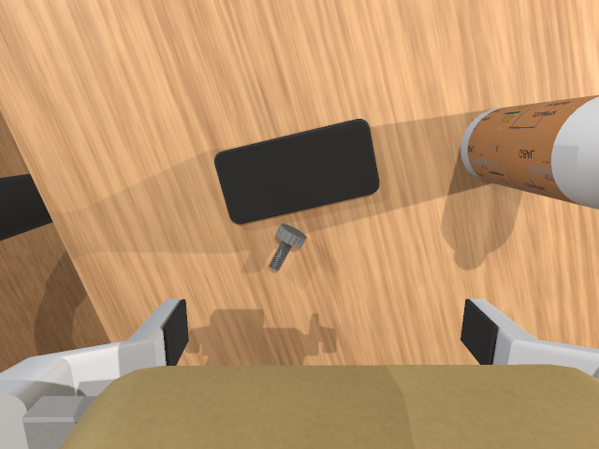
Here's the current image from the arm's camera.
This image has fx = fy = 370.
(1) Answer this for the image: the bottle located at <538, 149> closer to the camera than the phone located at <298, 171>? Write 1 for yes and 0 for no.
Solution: 1
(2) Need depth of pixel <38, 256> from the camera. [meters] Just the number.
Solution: 1.068
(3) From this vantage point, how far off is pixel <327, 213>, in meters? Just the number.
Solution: 0.371
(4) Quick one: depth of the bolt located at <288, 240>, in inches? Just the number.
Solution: 13.7
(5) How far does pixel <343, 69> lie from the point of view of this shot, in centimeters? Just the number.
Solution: 33.9
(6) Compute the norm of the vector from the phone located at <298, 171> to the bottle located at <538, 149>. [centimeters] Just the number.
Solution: 19.3
